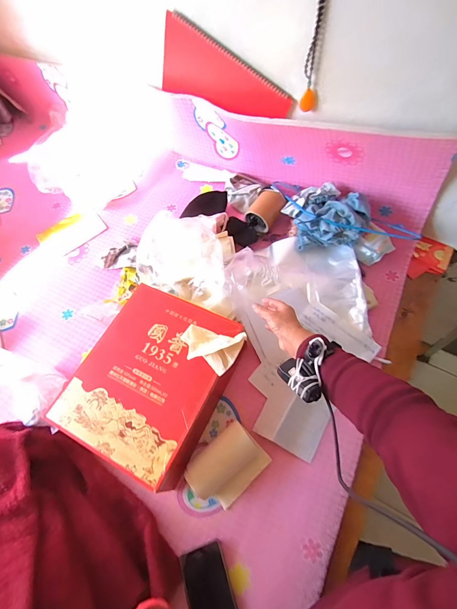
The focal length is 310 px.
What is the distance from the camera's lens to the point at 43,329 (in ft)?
2.800

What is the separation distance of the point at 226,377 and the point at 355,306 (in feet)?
1.166

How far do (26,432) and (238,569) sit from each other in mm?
499

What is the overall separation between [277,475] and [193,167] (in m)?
0.986

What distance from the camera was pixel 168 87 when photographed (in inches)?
36.37

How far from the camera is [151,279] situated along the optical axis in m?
0.811

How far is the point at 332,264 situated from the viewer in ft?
2.642

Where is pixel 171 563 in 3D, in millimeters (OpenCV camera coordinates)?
(-103, 470, 561)

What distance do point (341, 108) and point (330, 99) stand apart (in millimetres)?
38

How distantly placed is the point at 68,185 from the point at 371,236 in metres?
1.010

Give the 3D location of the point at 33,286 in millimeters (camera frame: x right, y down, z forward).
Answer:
(-590, -56, 936)

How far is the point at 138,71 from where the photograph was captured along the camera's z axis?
1.086 m

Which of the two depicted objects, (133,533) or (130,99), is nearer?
(133,533)

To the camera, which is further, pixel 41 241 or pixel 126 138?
pixel 126 138

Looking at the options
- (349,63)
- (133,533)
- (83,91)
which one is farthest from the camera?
(83,91)

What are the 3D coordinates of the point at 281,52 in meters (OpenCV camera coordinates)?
(0.123, -0.583, 0.710)

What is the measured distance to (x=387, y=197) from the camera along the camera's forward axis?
0.845 metres

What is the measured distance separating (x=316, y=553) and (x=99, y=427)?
0.467 meters

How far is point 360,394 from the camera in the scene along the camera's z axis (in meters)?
0.416

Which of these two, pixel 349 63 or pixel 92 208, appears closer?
pixel 349 63

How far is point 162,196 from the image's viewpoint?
1064 mm

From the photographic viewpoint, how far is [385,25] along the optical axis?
1.948ft

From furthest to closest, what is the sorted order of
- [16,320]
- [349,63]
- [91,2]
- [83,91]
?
1. [83,91]
2. [91,2]
3. [16,320]
4. [349,63]
